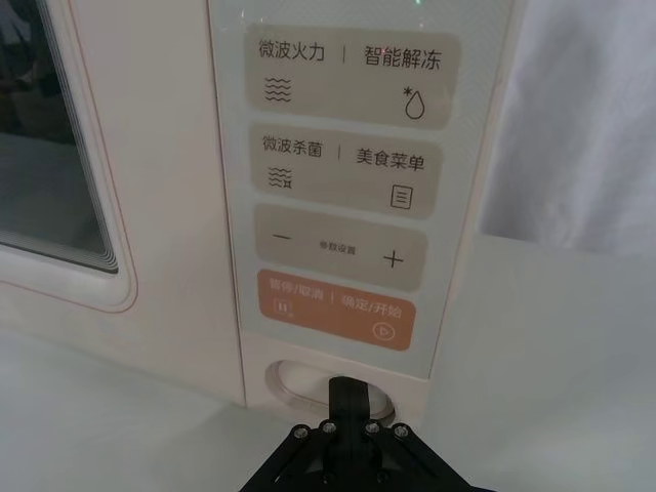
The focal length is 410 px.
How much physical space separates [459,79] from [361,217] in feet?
0.156

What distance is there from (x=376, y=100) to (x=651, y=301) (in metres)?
0.321

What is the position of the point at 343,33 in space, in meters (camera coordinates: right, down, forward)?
(0.004, -0.055, 0.102)

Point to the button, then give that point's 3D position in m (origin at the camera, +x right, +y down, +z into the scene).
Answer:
(309,382), at (-0.008, 0.057, 0.173)

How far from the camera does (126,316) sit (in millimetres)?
195

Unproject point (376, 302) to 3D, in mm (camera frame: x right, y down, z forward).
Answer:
(17, 19, 140)

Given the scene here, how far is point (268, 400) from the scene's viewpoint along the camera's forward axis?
7.39 inches

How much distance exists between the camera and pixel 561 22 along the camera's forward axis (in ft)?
1.180

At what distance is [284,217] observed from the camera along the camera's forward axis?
13.5cm

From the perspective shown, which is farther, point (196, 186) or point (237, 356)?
point (237, 356)

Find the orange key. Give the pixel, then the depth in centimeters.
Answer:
(333, 311), 14.8 centimeters

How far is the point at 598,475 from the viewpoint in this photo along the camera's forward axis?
190 millimetres

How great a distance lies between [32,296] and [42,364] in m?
0.044

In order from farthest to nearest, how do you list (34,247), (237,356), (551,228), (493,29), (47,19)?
(551,228), (34,247), (237,356), (47,19), (493,29)

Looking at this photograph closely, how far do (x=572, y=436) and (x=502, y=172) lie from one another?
0.301 m

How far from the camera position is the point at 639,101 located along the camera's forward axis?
369 millimetres

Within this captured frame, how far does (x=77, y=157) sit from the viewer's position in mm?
160

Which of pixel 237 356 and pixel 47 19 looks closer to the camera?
pixel 47 19

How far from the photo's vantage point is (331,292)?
14.4 cm
